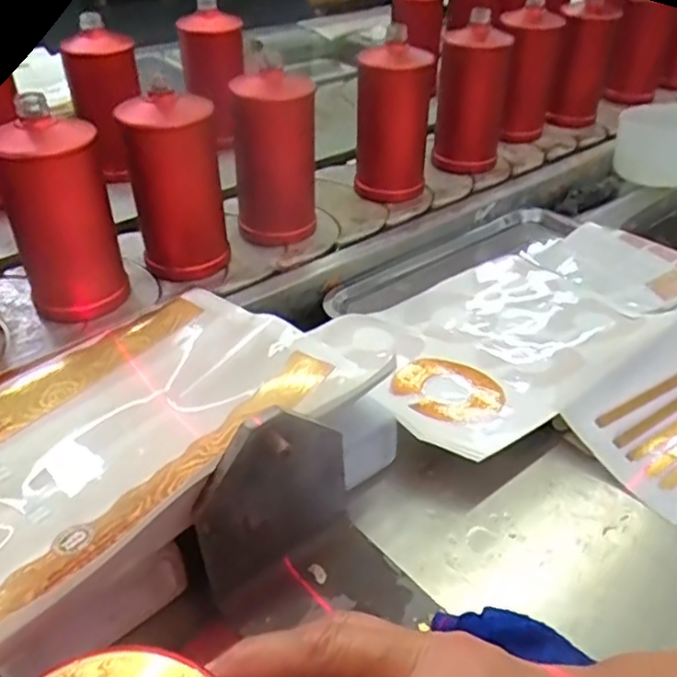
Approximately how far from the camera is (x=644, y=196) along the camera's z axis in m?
0.893

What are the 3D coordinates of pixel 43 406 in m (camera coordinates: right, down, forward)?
(-0.215, 0.049, 0.467)

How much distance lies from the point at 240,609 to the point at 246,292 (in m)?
0.334

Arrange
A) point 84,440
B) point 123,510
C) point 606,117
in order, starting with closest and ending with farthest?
1. point 123,510
2. point 84,440
3. point 606,117

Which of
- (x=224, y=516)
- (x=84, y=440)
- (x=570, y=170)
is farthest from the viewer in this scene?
(x=570, y=170)

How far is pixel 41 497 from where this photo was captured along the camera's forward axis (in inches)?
15.84

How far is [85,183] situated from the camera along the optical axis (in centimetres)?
54.9

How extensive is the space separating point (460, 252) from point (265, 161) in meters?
0.244

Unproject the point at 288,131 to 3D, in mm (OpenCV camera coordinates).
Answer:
(-51, -210, 646)

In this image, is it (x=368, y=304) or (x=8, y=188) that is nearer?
(x=8, y=188)

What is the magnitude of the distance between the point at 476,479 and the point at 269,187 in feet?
1.281

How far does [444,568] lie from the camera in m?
0.411

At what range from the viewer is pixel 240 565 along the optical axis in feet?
1.235

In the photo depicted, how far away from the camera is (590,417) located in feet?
1.647

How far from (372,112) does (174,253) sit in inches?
11.41

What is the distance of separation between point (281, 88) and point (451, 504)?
1.437ft

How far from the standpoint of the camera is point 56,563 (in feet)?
1.156

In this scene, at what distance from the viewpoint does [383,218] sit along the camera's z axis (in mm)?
753

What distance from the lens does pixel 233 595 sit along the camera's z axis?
1.239 ft

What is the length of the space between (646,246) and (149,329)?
545 millimetres

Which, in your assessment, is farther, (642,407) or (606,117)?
(606,117)

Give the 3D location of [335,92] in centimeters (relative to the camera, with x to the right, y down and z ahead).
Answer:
(-0.5, -41.6, 108.0)

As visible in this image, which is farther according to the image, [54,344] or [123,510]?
[54,344]
